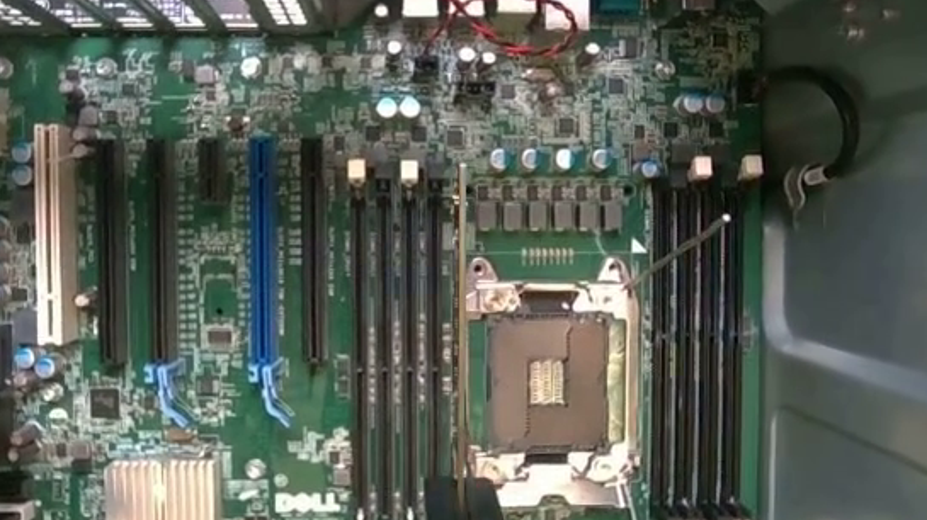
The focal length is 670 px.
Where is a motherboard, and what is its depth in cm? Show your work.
Location: (259, 298)
Opposite edges: (14, 342), (758, 304)
Apparent size = sqrt((758 - 14)^2 + (342 - 304)^2) = 745 px
Real size: about 31.0 cm
Depth = focal length * real size / apparent size = 670 * 31.0 / 745 = 27.9 cm
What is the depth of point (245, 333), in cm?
27.7
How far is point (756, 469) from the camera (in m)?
0.284
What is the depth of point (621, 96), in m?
0.279
